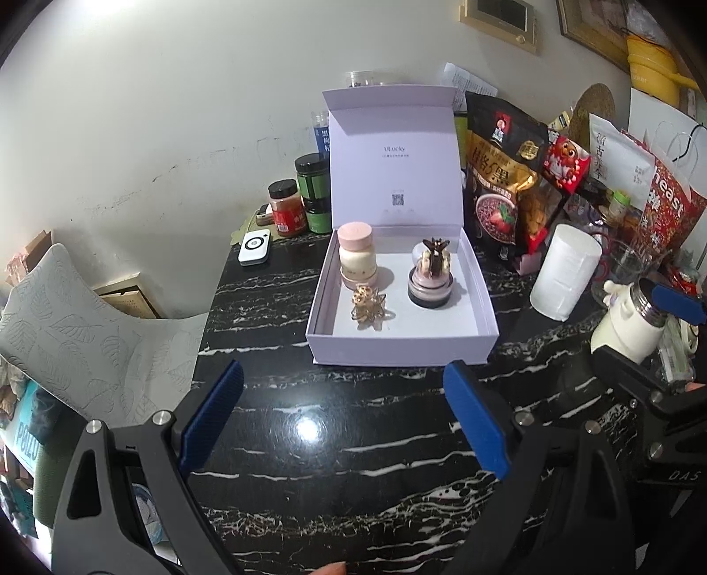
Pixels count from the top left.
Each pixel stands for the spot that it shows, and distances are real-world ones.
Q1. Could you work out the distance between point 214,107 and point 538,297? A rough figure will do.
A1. 737 mm

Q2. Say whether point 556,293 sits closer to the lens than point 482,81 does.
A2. yep

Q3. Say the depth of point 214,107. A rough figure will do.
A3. 468 mm

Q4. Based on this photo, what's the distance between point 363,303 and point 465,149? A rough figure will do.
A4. 408 mm

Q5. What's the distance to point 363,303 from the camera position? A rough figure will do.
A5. 351 mm

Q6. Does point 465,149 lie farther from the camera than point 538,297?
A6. yep

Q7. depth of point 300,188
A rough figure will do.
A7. 504 mm

